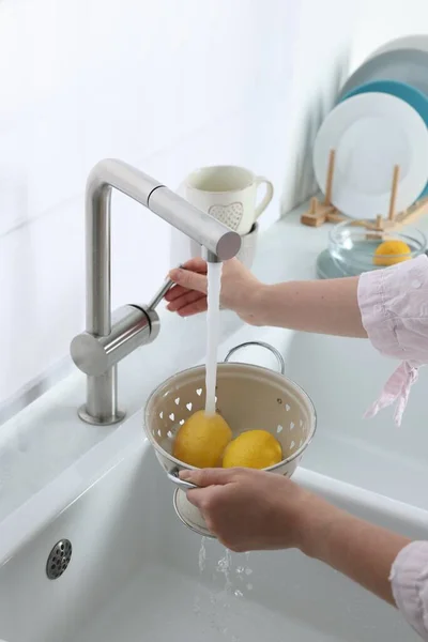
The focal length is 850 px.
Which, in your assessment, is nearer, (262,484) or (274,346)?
(262,484)

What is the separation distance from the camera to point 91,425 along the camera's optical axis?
98 centimetres

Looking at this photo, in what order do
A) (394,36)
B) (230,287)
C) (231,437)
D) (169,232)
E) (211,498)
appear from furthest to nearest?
(394,36) → (169,232) → (230,287) → (231,437) → (211,498)

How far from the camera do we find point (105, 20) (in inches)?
37.6

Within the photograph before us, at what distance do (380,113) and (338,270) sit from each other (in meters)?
0.33

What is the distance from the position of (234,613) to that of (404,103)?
93 centimetres

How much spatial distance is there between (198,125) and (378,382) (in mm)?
458

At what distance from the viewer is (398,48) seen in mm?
1592

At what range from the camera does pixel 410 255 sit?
1353 mm

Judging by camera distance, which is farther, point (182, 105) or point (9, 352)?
point (182, 105)

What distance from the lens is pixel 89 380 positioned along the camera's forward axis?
0.96 m

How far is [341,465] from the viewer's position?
1.21 m

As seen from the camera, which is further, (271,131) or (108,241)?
(271,131)

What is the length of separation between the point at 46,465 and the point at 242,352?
0.33 metres

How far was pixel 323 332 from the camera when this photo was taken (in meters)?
0.94

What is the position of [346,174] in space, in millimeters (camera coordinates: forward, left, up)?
(1557, -242, 267)

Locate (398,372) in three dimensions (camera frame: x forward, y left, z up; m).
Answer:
(0.93, -0.20, -0.06)

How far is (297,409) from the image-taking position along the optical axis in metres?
0.79

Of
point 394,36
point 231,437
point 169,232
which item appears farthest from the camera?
point 394,36

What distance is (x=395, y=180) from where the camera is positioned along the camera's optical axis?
1.47 m

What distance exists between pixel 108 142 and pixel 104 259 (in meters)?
0.20

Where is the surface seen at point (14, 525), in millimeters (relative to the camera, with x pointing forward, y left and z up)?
(796, 187, -192)

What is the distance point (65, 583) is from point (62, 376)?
28 centimetres
